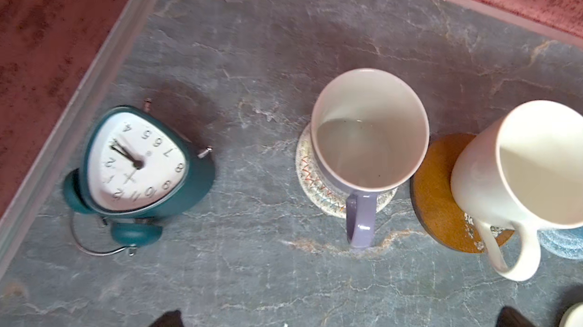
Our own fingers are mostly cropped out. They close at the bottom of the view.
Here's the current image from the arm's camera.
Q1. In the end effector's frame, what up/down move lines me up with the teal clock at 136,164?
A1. down 35 mm

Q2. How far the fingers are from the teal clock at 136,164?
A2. 222 mm

